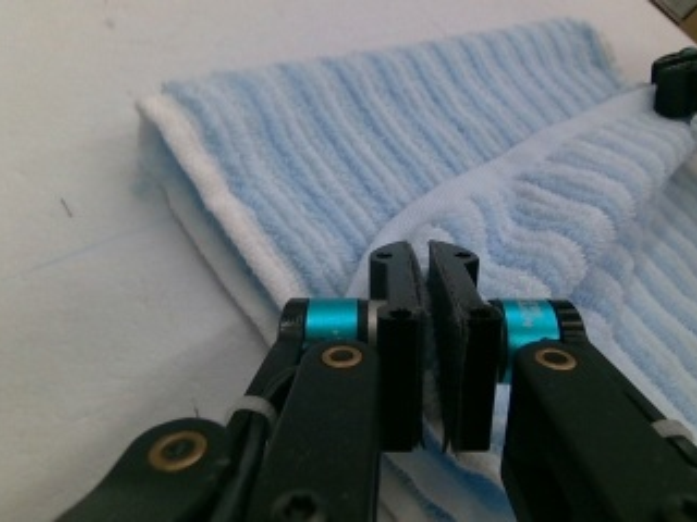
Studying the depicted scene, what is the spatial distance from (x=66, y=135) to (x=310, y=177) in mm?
63

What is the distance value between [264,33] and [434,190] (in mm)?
88

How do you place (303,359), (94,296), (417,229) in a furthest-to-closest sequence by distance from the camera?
(417,229) → (94,296) → (303,359)

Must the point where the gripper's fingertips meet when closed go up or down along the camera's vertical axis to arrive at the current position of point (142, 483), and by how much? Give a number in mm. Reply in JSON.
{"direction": "down", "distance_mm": 17}

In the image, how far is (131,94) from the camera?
139 millimetres

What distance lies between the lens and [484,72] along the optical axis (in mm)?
208

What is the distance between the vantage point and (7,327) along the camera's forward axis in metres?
0.097

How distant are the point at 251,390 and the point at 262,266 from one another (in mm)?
40

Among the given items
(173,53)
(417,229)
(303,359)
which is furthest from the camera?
(173,53)

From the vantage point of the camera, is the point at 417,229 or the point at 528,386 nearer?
the point at 528,386

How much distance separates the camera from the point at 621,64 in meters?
0.313

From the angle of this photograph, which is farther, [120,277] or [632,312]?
[632,312]

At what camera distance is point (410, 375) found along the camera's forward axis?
77 millimetres

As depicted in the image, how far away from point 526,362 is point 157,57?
142 millimetres

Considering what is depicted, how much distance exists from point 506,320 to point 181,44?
13.9 cm

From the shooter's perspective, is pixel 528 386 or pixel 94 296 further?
pixel 94 296

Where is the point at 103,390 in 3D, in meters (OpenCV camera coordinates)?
(-0.049, 0.026, 0.097)

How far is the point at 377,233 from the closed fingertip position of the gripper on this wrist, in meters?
0.022

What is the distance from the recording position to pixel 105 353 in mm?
100

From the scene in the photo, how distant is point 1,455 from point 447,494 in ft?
0.266

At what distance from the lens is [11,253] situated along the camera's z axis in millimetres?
104

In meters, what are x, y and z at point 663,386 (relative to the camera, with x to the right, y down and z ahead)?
(0.105, 0.042, 0.152)

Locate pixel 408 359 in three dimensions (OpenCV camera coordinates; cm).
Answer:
(1.0, 1.6, 7.7)

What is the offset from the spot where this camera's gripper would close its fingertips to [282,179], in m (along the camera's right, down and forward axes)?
(-0.033, -0.029, 0.015)

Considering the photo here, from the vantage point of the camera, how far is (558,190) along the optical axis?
16.6 cm

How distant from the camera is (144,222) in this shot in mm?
119

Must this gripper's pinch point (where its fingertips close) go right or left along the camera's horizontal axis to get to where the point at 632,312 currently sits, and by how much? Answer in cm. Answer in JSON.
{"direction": "right", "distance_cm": 8.9}
